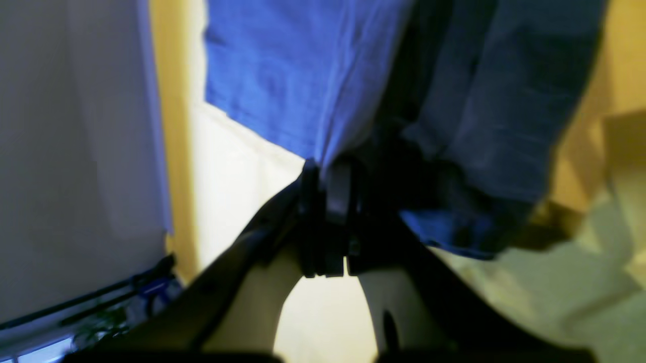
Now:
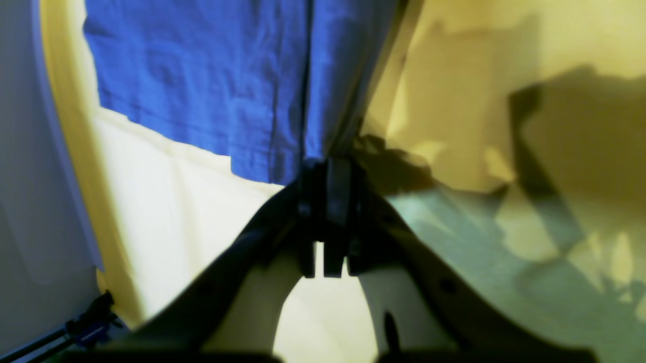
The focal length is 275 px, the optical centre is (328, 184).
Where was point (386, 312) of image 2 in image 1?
on the gripper
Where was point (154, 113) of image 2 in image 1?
[251, 115]
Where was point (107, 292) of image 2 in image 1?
[172, 254]
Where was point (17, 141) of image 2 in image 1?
[125, 117]
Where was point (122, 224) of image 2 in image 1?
[198, 199]
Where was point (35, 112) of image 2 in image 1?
[141, 95]
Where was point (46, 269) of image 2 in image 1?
[130, 227]
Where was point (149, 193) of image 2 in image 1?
[230, 178]
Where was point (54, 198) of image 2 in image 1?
[145, 169]
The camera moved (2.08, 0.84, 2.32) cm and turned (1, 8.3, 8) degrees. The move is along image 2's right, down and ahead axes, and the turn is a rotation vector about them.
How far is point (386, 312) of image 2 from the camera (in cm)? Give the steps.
Same point in image 1: it moves with the camera, so can't triangulate
Estimated depth ≈ 8.1 cm
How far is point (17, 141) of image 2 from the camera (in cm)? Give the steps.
Same point in image 1: (125, 117)
Lens distortion: too large to triangulate
Estimated depth ≈ 33.3 cm
